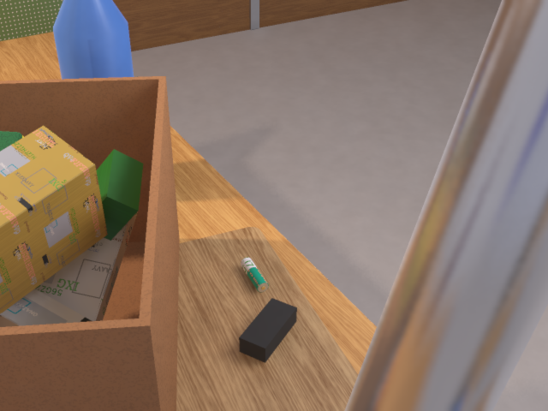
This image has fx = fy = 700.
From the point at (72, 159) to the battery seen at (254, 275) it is 30.0 cm.
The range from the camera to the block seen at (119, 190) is 62.3 cm.
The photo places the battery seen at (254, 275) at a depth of 80.1 cm.
